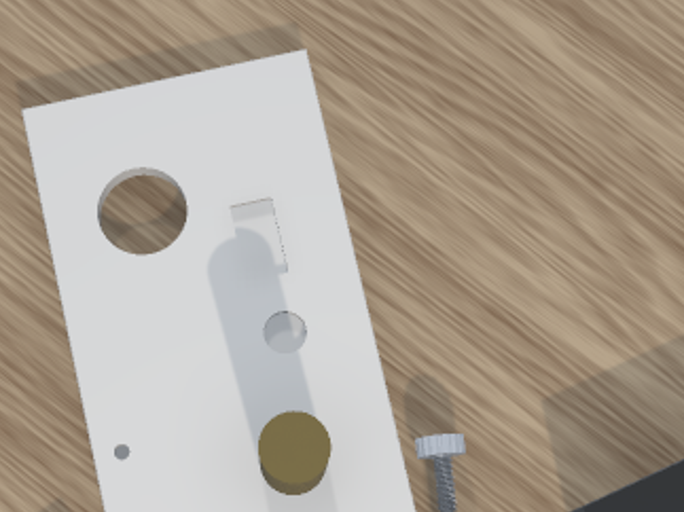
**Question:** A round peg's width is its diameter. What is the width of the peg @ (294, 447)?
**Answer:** 0.026 meters.

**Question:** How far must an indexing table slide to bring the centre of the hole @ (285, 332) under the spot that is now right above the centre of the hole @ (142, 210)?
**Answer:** 0.076 meters.

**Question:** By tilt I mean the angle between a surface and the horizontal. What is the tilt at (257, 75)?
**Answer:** 0°.

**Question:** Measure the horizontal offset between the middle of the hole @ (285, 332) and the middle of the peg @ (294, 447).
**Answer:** 0.052 meters.

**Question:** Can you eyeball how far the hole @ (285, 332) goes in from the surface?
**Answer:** 0.004 meters.

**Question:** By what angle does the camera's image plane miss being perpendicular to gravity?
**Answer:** 14°.

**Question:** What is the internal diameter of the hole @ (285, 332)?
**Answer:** 0.017 meters.

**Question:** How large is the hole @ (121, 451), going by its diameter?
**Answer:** 0.006 meters.

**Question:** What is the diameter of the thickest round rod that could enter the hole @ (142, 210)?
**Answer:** 0.036 meters.

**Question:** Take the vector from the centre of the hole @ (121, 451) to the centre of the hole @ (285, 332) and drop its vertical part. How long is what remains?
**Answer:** 0.080 meters.

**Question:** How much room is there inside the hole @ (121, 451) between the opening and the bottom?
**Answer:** 0.004 meters.

